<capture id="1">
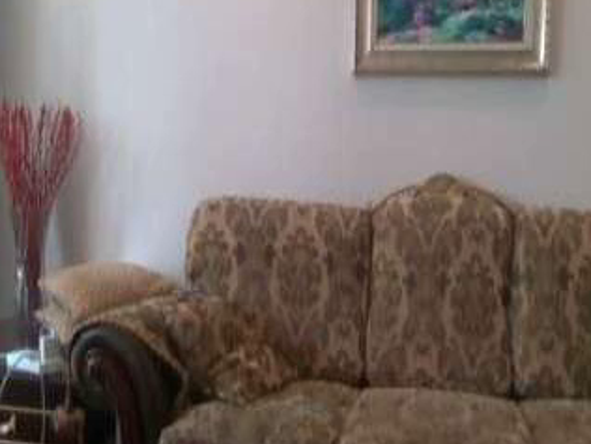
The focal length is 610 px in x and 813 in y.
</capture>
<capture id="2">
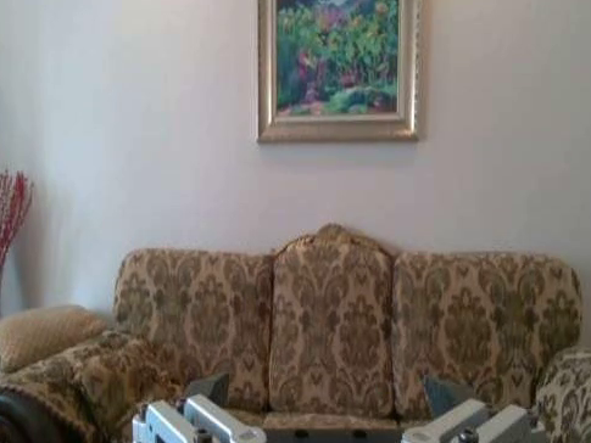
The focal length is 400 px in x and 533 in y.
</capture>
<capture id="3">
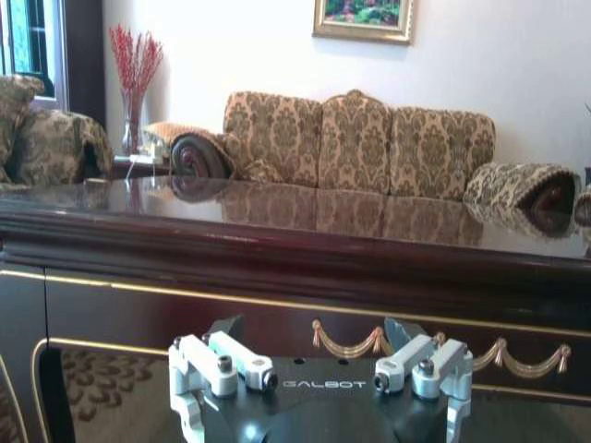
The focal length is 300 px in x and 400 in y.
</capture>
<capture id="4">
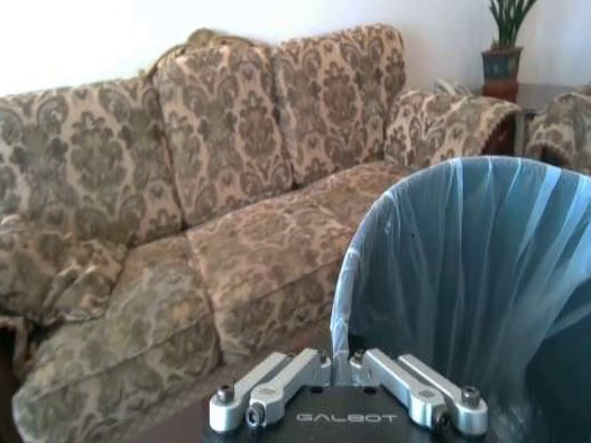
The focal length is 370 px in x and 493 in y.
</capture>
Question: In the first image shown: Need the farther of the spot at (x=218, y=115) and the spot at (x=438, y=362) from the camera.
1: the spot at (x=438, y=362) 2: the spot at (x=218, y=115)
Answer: 2

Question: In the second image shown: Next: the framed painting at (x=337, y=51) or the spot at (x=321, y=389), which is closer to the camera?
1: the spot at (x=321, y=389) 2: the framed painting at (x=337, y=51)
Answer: 1

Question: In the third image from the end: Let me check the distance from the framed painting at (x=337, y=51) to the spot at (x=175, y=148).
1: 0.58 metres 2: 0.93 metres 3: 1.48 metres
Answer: 2

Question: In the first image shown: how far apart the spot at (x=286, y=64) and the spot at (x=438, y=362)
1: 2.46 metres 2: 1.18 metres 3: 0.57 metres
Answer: 2

